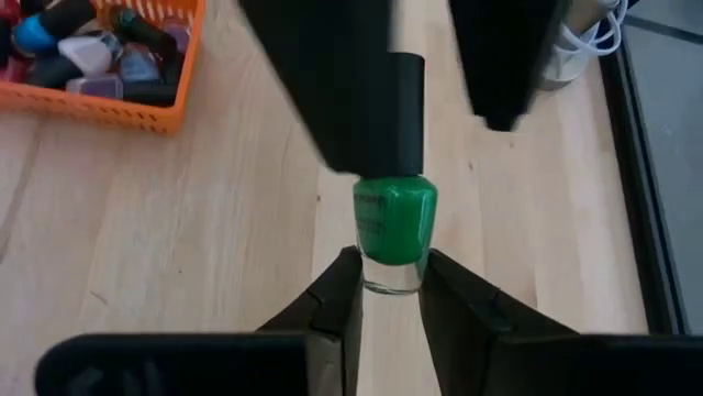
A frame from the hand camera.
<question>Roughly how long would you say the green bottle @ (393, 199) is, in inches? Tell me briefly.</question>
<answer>Around 1.1 in, longest side.</answer>
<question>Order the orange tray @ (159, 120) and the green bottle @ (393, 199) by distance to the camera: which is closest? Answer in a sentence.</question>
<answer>The green bottle is in front.</answer>
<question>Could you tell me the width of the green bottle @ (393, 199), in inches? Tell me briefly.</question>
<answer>The green bottle @ (393, 199): about 0.7 in.</answer>
